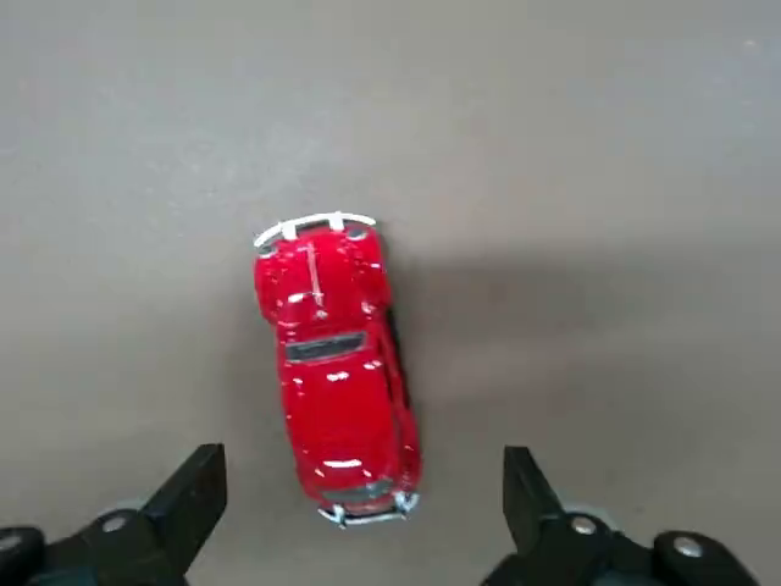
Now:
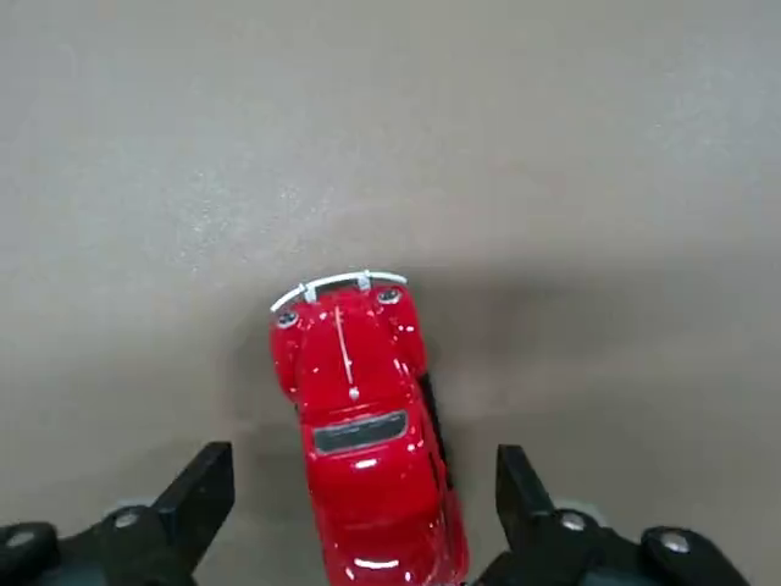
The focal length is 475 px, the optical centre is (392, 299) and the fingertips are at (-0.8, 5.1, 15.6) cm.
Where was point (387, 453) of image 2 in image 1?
[347, 365]
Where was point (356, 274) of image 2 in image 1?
[329, 214]
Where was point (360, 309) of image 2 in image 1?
[331, 245]
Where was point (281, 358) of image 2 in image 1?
[262, 285]
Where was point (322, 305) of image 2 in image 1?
[299, 241]
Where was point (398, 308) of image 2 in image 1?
[364, 244]
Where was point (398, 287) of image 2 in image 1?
[366, 227]
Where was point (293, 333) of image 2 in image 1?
[272, 263]
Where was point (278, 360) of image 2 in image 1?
[260, 287]
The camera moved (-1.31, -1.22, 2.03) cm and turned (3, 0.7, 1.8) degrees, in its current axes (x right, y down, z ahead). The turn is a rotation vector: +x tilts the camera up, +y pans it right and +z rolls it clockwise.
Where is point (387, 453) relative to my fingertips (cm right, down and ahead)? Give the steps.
In image 1: (347, 365)
Lens distortion: small
Without the rotation = (347, 365) rotated by (-3, -0.7, -1.8) degrees = (343, 392)
Parallax in y = 392 - 453 = -61 px
Pixels from centre = 392 - 299 = 93 px
Depth = (focal length * move down - pixels from centre * move ahead) / parallax = (475 * (-1.22) - 93 * 2.03) / (-61) = (-579.5 - 188.79) / (-61) = -768.29 / (-61) = 12.6 cm
Right of the camera = (x - centre x) * depth / focal length = (387 - 392) * 12.6 / 475 = -0.1 cm
Down from the camera = (y - centre y) * depth / focal length = (453 - 299) * 12.6 / 475 = 4.1 cm
Offset = (right, down, depth) - fingertips = (-0.1, 4.1, 12.6) - (-0.8, 5.1, 15.6) = (0.7, -1.0, -3.0) cm
Would closing now pinch that exact spot? maybe
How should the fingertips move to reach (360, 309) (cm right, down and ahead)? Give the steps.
In image 1: (331, 245)
Lens distortion: small
Without the rotation = (331, 245) rotated by (-3, -0.7, -1.8) degrees = (324, 272)
Parallax in y = 272 - 309 = -37 px
Pixels from centre = 272 - 299 = -27 px
Depth = (focal length * move down - pixels from centre * move ahead) / parallax = (475 * (-1.22) - (-27) * 2.03) / (-37) = (-579.5 - (-54.81)) / (-37) = -524.69 / (-37) = 14.2 cm
Right of the camera = (x - centre x) * depth / focal length = (360 - 392) * 14.2 / 475 = -1.0 cm
Down from the camera = (y - centre y) * depth / focal length = (309 - 299) * 14.2 / 475 = 0.3 cm
Offset = (right, down, depth) - fingertips = (-1.0, 0.3, 14.2) - (-0.8, 5.1, 15.6) = (-0.2, -4.8, -1.4) cm
Would closing now pinch that exact spot? no
